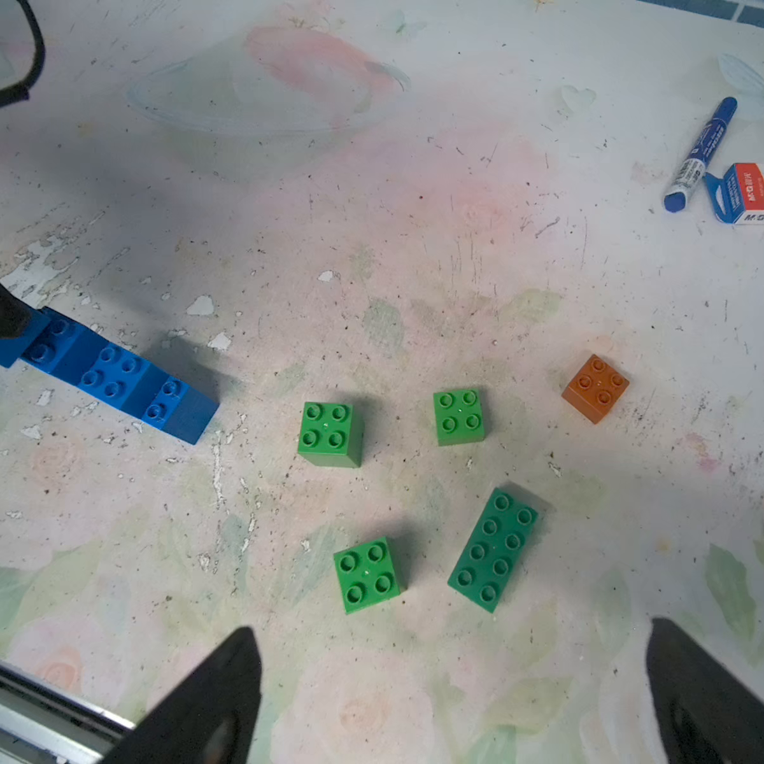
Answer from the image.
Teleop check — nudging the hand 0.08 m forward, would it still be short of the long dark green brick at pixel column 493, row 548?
yes

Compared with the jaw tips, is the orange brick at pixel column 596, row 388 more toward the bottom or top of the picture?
top

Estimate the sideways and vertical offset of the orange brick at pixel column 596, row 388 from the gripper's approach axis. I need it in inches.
4.0 in right, 1.6 in down

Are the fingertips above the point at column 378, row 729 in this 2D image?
yes

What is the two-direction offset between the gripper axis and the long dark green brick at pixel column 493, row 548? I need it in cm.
3.0 cm right, 10.9 cm down

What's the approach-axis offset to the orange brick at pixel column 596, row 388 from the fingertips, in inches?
8.0 in

